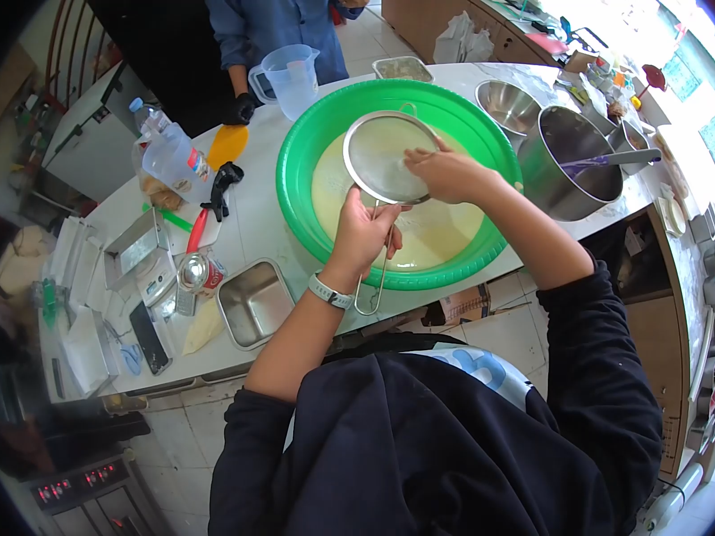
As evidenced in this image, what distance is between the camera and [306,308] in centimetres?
30.9

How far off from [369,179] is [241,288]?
11.51 inches

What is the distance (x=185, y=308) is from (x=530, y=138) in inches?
29.15

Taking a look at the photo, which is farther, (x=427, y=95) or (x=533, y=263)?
(x=427, y=95)

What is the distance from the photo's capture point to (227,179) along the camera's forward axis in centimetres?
52.7

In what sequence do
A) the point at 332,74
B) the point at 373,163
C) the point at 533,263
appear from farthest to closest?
the point at 332,74 > the point at 373,163 > the point at 533,263

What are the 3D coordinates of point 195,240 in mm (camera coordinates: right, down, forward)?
(-342, -58, 507)

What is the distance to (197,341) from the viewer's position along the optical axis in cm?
46.4

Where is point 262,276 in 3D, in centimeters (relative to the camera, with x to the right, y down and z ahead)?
(-17.2, 1.5, 47.5)

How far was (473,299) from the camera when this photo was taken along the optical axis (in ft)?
2.907

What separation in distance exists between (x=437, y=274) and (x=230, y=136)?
0.582 m

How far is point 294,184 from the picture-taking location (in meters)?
0.413

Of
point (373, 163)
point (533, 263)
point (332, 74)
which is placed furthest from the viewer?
point (332, 74)

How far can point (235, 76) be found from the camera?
1.794ft

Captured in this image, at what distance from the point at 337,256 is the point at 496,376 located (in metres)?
0.213

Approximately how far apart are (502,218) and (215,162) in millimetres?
601

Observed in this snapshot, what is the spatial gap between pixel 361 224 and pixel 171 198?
486 mm

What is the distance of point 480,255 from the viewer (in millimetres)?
348

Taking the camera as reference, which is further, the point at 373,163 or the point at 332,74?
the point at 332,74

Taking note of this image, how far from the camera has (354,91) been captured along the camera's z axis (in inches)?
16.57

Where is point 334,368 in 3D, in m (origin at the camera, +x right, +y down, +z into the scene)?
(-0.024, 0.104, 0.274)

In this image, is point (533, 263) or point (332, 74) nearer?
point (533, 263)

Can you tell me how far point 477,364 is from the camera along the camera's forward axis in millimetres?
238
